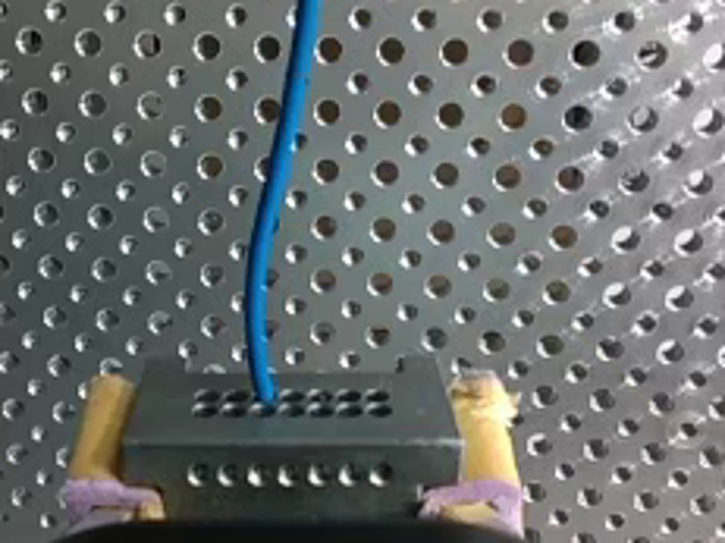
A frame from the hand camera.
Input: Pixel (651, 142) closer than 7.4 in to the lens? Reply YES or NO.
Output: NO
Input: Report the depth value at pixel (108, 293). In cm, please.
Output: 34 cm
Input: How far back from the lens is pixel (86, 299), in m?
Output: 0.34 m
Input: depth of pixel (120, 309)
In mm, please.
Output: 342 mm
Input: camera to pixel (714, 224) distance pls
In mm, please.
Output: 324 mm
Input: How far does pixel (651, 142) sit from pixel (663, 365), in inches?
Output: 3 in
